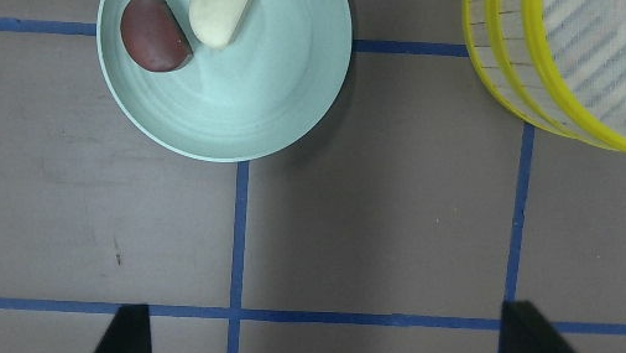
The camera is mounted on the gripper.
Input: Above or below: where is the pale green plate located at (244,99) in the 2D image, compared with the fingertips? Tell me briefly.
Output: The pale green plate located at (244,99) appears above the fingertips in the 2D image.
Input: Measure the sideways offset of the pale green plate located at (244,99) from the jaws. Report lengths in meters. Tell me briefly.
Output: Approximately 0.040 metres left.
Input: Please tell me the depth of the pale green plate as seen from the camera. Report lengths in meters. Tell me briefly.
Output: Maybe 0.476 metres.
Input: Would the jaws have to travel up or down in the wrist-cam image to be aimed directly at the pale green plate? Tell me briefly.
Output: Up, toward the pale green plate.
